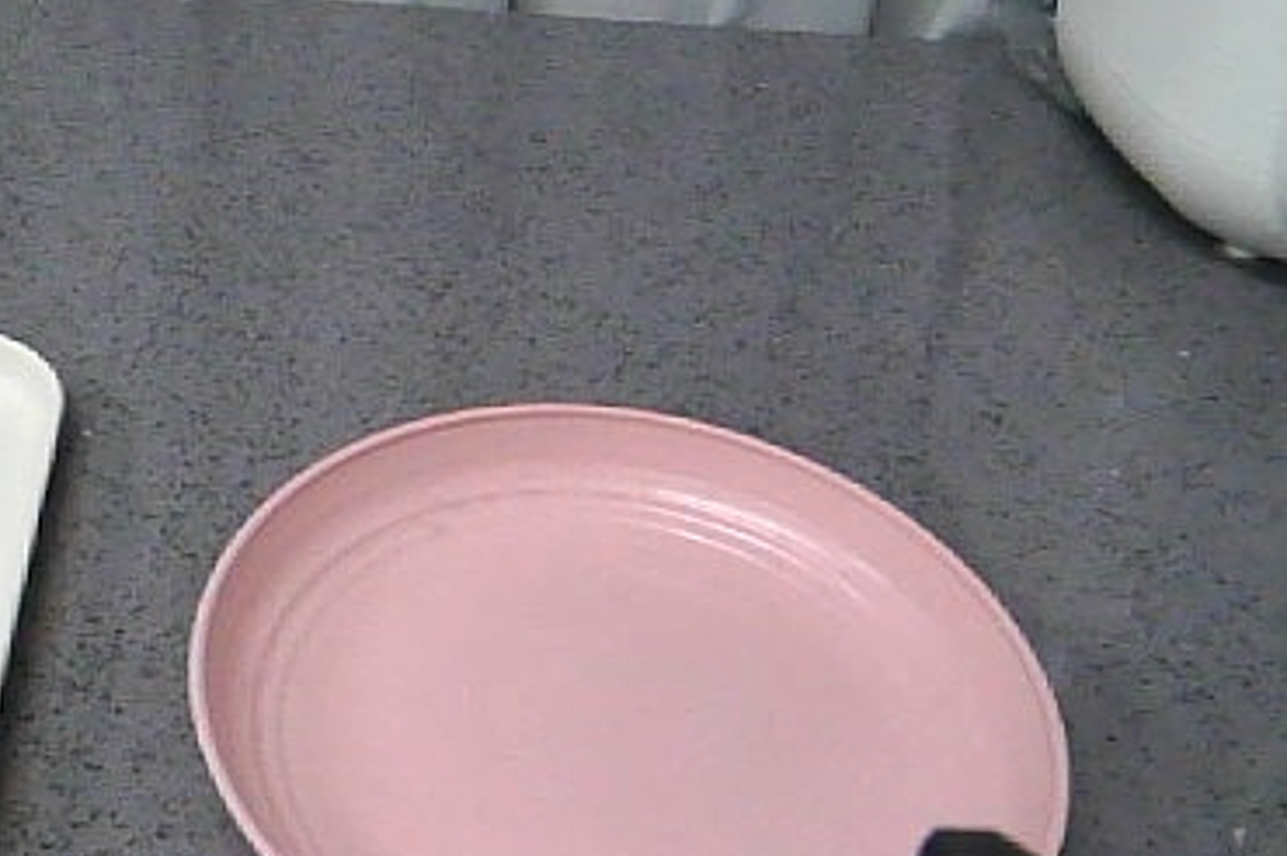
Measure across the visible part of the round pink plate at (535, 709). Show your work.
True span: about 19.2 cm
Endpoints: (195, 624), (1059, 840)
Span in pixels = sqrt((1059 - 195)^2 + (840 - 624)^2) = 891 px
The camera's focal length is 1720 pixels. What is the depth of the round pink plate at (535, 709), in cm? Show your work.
Distance = focal length * true span / span in pixels = 1720 * 19.2 / 891 = 37.1 cm
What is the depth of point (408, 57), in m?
0.689
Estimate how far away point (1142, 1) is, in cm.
60.1
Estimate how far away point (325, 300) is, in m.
0.549
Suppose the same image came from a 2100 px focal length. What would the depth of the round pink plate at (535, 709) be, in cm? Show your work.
Distance = focal length * true span / span in pixels = 2100 * 19.2 / 891 = 45.3 cm
